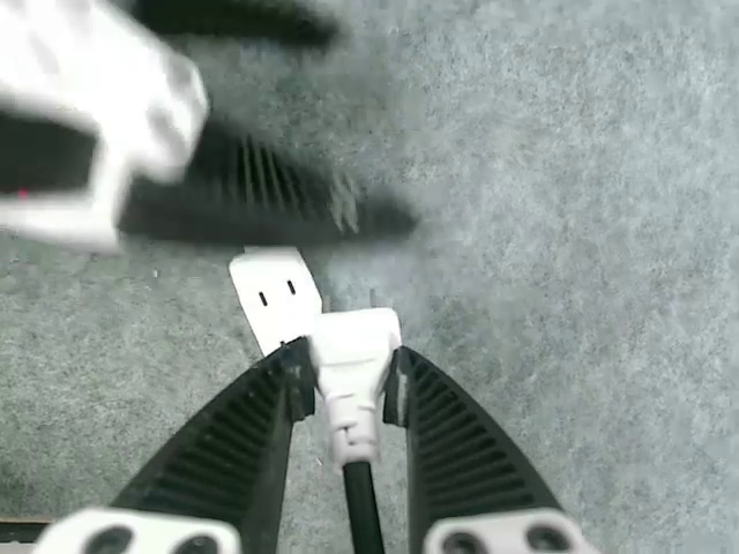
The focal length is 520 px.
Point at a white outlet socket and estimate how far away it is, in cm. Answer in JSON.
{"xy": [275, 298], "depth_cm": 20.6}
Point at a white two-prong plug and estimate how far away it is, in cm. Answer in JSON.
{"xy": [349, 374], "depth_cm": 11.9}
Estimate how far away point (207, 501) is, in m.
0.080
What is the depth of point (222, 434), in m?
0.093
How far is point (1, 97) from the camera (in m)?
0.073
